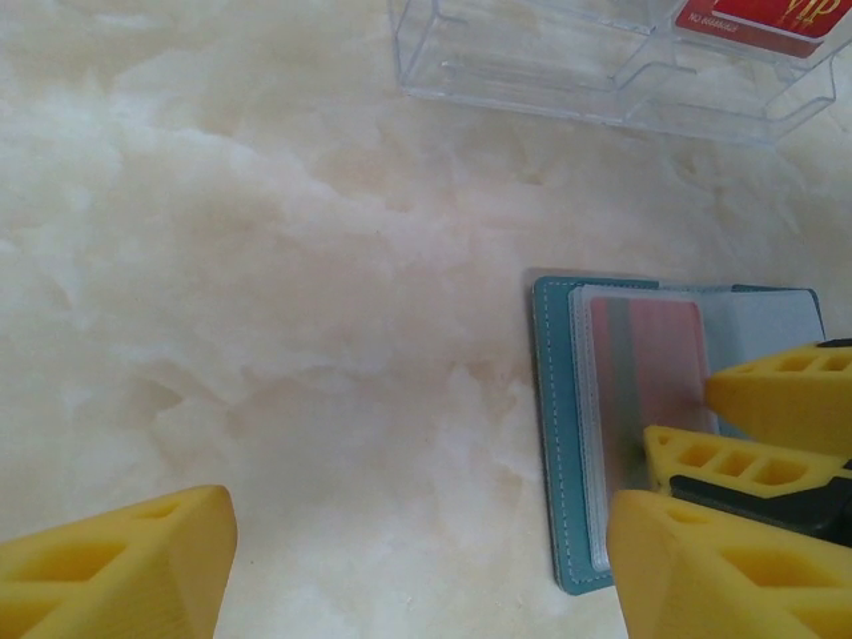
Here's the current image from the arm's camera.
| the teal card holder near x=639, y=386 left or right of hand | right |
